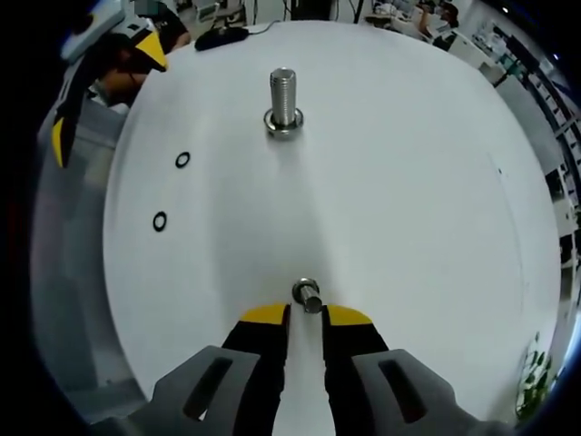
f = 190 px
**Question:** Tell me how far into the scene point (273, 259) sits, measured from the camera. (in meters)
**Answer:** 0.141 m

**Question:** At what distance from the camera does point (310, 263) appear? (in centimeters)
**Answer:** 14.1 cm

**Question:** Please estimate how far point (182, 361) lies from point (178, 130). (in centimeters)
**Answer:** 24.0 cm

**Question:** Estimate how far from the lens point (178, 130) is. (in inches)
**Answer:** 6.8 in

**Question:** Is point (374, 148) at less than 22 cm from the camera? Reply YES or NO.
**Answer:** YES

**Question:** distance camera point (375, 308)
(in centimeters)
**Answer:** 13.2 cm

